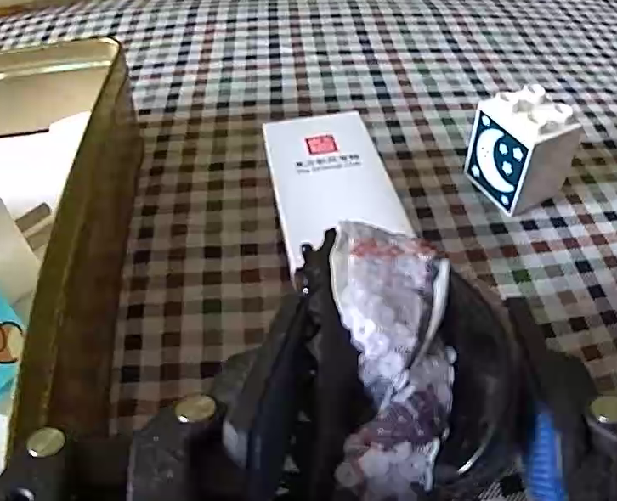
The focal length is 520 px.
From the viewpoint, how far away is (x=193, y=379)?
15.6 centimetres

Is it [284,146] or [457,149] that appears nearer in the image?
[284,146]

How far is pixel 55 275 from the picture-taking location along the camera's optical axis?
4.91 inches

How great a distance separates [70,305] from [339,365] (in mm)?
79

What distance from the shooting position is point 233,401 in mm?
85

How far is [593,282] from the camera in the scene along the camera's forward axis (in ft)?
0.567

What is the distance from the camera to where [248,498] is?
0.074 m

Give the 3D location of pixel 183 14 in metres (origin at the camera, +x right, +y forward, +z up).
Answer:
(-0.090, 0.320, 0.155)

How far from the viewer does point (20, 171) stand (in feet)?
0.701

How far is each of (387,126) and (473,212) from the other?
6.6cm

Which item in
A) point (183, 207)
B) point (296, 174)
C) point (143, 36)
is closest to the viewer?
point (296, 174)

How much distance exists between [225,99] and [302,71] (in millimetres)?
47

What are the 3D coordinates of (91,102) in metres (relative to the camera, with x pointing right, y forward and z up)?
(-0.103, 0.220, 0.064)

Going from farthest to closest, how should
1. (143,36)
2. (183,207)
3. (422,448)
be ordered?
(143,36)
(183,207)
(422,448)

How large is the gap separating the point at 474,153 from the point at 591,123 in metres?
0.089

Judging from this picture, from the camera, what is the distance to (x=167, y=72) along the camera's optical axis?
277 mm

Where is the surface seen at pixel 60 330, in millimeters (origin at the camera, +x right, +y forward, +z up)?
(-64, 122, -22)

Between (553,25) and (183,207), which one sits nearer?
(183,207)

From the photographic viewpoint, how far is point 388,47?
0.290 metres

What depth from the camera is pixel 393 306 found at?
0.097m

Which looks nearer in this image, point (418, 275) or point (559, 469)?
point (559, 469)

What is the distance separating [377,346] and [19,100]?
0.214 m

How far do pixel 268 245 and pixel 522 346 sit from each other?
11.5 centimetres
